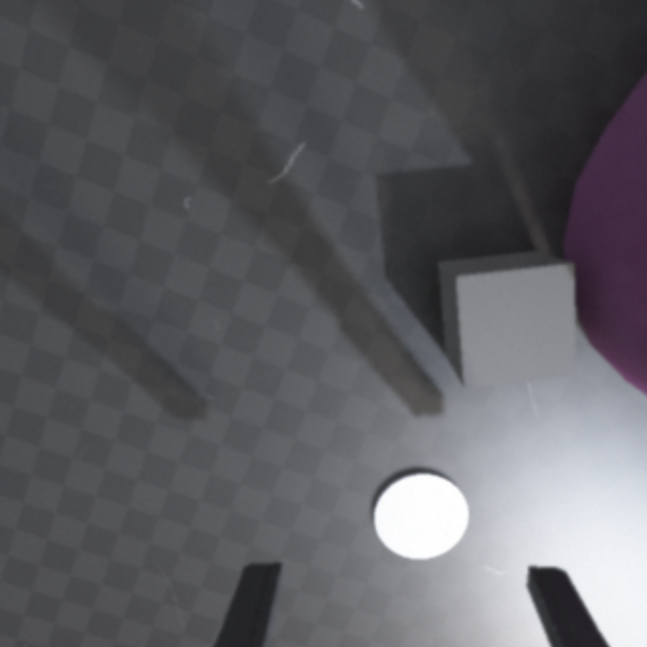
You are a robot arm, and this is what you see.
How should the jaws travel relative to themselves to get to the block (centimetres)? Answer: 2.2 cm right, 5.6 cm up, 0.9 cm forward
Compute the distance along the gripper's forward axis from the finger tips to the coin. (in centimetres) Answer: 3.1 cm
